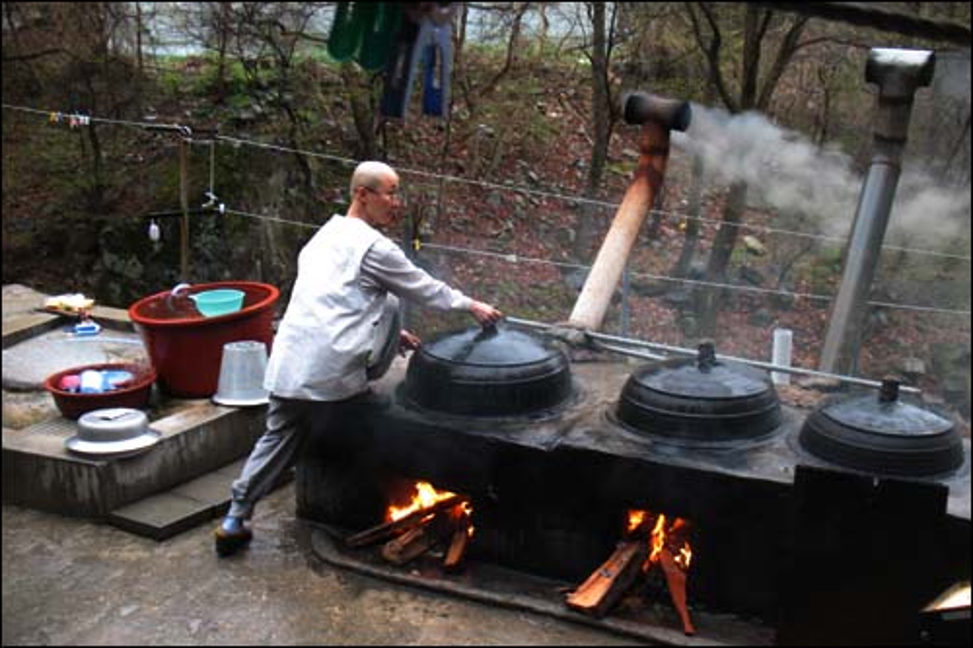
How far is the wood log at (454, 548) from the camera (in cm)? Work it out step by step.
Edges: (464, 526), (449, 570)
Real size ≈ 29.2 cm
Size in the image = √((464 − 449)² + (570 − 526)²) = 46 px
Focal length ≈ 820 px
Distance from the camera = focal length × real size ÷ size in the image = 820 × 29.2 ÷ 46 = 520.5 cm
